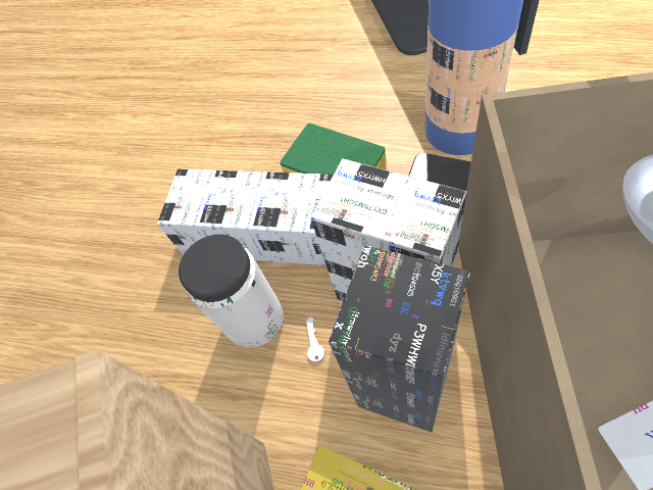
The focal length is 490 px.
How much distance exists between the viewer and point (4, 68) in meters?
0.840

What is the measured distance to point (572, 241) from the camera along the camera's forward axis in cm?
52.2

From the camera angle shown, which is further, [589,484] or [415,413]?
[415,413]

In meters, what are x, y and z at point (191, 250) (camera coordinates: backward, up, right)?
(-0.431, -0.005, -0.119)

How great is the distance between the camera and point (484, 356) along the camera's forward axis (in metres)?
0.453

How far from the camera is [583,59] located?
25.64 inches

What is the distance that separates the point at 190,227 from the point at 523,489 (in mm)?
388

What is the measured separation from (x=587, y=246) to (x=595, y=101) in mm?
209

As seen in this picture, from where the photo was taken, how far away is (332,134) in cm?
61.3

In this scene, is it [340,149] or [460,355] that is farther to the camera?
[340,149]

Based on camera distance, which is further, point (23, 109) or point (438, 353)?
point (23, 109)

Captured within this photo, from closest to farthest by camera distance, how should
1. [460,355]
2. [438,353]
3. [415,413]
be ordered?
[438,353] < [415,413] < [460,355]

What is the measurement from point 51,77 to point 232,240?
23.50 inches

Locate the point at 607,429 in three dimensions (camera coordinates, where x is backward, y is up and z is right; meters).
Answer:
(-0.419, -0.158, 0.240)

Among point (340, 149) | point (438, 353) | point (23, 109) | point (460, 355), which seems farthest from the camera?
point (23, 109)

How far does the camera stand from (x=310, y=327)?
1.702ft

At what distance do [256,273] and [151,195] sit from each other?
0.935 ft

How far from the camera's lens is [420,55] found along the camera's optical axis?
2.302ft

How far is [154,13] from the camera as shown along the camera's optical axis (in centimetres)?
85.4

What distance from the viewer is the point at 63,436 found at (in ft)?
0.673

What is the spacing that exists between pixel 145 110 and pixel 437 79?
0.442m

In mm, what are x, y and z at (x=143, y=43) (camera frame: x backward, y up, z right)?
(-816, 336, -305)

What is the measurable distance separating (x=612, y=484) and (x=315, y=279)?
0.330 m
